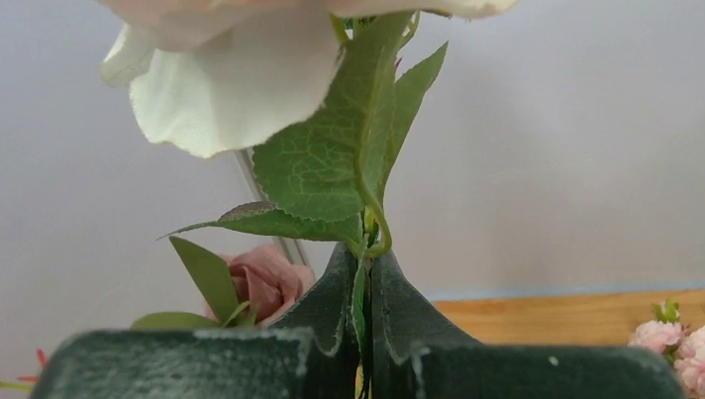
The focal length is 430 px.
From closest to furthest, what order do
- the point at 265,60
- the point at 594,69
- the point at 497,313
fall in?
the point at 265,60 → the point at 594,69 → the point at 497,313

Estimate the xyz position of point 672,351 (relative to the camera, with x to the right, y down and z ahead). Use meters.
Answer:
(0.376, 0.179, 0.480)

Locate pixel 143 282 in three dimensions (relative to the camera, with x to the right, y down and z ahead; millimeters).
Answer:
(-201, 80, 419)

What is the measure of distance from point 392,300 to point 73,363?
6.6 cm

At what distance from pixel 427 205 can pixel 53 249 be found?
45.3 centimetres

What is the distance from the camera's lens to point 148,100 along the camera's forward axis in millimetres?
74

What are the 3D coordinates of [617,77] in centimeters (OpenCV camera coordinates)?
(30.9, -14.2, 48.2)

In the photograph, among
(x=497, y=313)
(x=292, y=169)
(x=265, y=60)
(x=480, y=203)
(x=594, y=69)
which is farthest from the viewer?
(x=497, y=313)

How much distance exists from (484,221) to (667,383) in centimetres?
62.3

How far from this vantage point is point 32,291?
31.9 cm

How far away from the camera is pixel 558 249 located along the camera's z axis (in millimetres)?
635

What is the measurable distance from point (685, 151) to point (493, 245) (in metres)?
0.28

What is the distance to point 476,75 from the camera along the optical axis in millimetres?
512

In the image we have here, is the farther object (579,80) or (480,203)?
(480,203)

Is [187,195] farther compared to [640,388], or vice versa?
[187,195]

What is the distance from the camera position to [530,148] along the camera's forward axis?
55.2 centimetres

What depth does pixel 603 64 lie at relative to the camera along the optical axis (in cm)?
47.8

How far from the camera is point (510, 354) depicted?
0.03 meters

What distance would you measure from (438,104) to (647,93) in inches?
9.64

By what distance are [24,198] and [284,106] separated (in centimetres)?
34.1

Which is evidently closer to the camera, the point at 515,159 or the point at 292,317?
the point at 292,317

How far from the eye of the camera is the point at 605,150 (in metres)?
0.54

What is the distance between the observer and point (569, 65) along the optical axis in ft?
1.59
